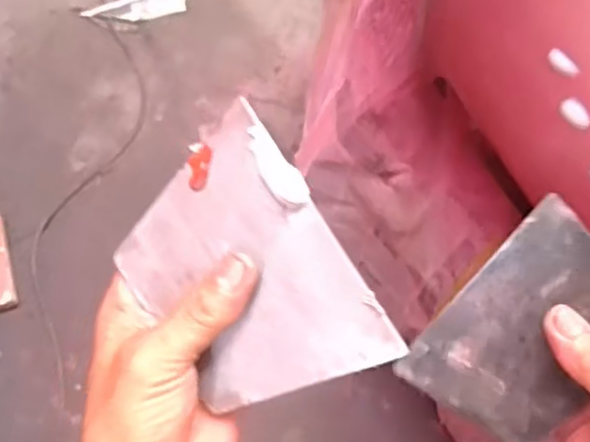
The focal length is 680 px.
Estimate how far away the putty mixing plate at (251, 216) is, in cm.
31.6
